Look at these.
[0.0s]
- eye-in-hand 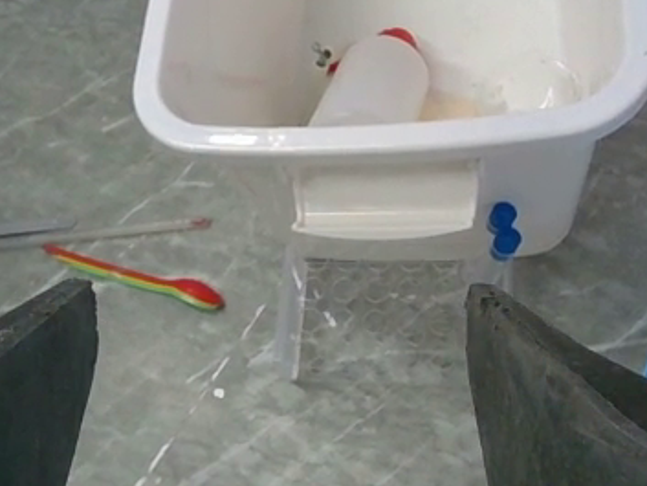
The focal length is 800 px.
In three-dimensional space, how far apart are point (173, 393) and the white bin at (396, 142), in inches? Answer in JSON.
{"estimate_in": 9.8}
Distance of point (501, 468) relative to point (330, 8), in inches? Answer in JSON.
{"estimate_in": 20.3}
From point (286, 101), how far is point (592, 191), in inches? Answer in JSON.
{"estimate_in": 8.3}
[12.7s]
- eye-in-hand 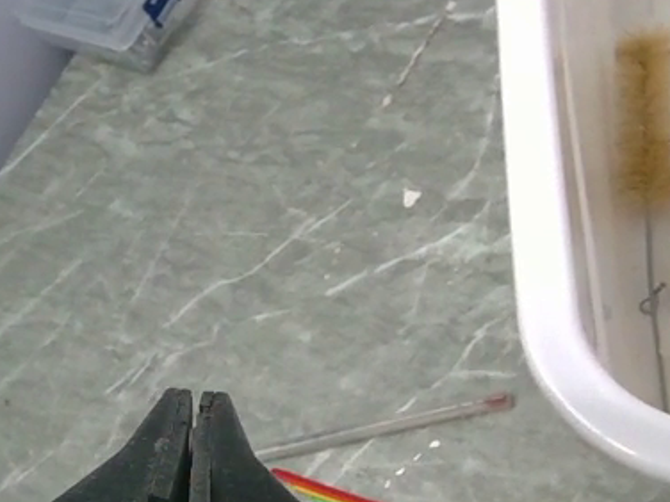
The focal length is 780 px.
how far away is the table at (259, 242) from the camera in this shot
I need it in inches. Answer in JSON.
{"estimate_in": 18.1}
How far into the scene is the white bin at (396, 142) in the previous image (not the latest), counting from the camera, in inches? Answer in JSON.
{"estimate_in": 12.9}
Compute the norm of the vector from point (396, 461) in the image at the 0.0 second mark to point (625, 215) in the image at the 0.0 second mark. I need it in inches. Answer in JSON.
{"estimate_in": 7.8}
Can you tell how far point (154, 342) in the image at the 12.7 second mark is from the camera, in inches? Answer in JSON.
{"estimate_in": 17.9}
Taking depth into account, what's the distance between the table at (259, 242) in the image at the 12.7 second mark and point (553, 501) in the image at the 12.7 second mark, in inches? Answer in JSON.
{"estimate_in": 8.4}
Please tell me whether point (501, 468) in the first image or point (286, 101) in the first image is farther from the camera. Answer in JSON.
{"estimate": "point (286, 101) in the first image"}
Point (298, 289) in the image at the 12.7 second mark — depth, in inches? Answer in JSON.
{"estimate_in": 17.1}
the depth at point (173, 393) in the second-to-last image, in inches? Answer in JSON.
{"estimate_in": 19.5}
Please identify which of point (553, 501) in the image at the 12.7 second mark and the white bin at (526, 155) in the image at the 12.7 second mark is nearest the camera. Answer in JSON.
{"estimate": "white bin at (526, 155) in the image at the 12.7 second mark"}
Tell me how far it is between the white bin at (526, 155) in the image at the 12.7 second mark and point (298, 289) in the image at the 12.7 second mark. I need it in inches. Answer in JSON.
{"estimate_in": 9.3}
